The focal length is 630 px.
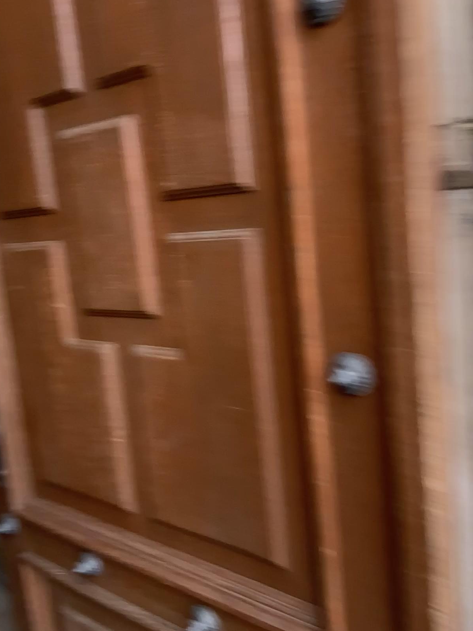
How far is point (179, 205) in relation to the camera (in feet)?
3.68

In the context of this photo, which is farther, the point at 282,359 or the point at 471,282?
the point at 282,359

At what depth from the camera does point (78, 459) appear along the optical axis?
1469mm

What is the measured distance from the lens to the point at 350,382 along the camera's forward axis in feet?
3.04

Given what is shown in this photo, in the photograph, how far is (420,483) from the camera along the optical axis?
85 centimetres

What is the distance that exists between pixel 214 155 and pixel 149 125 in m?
0.17

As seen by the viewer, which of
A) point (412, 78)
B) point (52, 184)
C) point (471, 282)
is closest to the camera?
point (412, 78)

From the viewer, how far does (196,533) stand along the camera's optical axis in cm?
124

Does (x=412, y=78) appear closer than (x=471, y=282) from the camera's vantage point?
Yes

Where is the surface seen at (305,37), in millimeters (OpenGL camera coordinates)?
(96, 383, -862)

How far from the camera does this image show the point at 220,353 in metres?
1.11

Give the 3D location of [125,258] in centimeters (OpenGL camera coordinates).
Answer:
(-21, 11, -123)

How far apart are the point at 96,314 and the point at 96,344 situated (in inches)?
2.5

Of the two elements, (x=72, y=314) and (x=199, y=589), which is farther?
(x=72, y=314)

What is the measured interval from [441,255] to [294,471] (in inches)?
17.6

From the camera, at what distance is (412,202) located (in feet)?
2.54

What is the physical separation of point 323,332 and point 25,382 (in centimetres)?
92

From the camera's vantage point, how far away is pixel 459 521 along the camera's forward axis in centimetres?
88

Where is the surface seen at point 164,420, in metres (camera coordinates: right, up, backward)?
(-0.14, -0.21, -1.24)

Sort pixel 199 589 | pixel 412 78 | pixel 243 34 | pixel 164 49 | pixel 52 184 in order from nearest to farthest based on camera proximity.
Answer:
1. pixel 412 78
2. pixel 243 34
3. pixel 164 49
4. pixel 199 589
5. pixel 52 184

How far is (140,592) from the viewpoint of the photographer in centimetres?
140

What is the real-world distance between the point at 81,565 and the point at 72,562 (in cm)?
5

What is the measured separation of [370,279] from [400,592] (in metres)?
0.47
